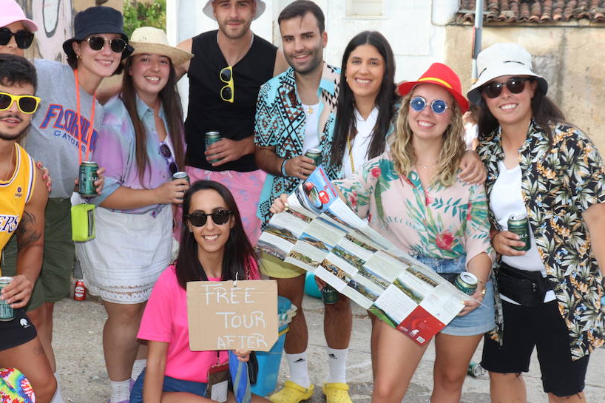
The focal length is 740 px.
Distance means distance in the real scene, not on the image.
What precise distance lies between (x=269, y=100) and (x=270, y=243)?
3.07 ft

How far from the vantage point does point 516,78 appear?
2905mm

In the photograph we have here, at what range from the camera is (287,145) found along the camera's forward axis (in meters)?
3.81

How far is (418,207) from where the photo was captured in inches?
120

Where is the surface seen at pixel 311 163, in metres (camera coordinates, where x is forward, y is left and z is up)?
(3.52, -0.04, 0.18)

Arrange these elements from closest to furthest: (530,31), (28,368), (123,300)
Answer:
(28,368) → (123,300) → (530,31)

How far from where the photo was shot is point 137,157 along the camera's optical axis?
358 cm

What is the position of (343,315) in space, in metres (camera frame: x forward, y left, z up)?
(3.95, -0.22, -0.61)

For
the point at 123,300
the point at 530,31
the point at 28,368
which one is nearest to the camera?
the point at 28,368

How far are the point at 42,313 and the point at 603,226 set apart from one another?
2523 millimetres

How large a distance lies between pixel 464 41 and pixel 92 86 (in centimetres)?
1752

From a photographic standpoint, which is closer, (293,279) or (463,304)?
(463,304)

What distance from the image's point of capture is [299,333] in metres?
4.04

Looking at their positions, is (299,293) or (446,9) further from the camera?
(446,9)

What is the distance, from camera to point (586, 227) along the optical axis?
2.93 metres

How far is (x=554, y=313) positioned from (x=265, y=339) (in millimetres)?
1137

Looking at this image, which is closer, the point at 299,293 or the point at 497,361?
the point at 497,361

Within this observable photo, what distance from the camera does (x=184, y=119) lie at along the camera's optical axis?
460 cm

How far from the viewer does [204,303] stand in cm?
299

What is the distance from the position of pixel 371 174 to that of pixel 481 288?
65 centimetres

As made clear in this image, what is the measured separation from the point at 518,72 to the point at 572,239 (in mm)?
670

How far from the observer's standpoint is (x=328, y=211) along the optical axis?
3.09 m

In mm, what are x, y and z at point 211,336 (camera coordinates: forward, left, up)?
(3003, 374, -556)
